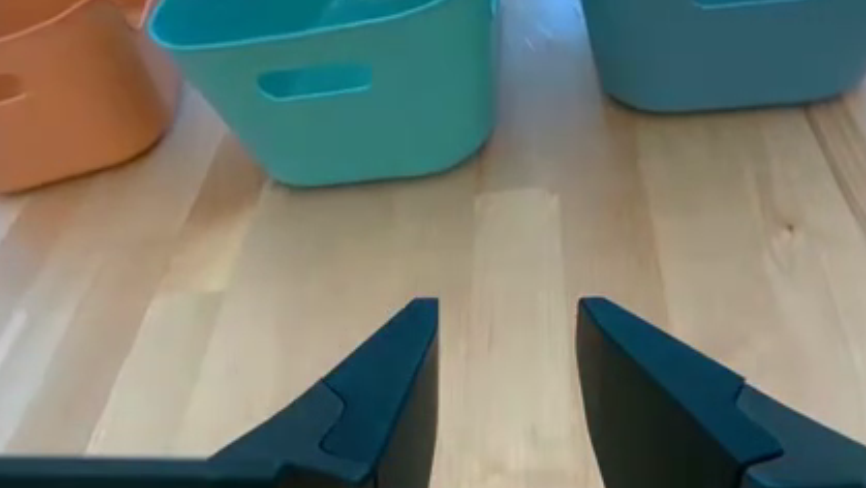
Operator: Current distance from fingertips to the orange bin near (5,58), in cm?
Robot: About 41.9 cm
